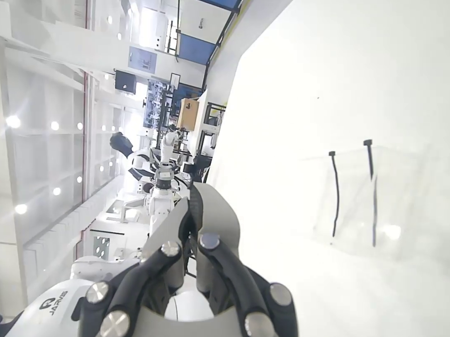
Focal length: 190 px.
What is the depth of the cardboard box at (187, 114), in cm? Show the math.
Physical size ~ 28.9 cm
Endpoints: (185, 128), (190, 99)
Size in pixels = sqrt((190 - 185)**2 + (128 - 99)**2) = 29 px
Distance = focal length * physical size / size in pixels = 190 * 28.9 / 29 = 189.3 cm
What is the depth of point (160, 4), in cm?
437.0
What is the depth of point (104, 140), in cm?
525.3
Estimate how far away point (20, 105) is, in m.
3.007
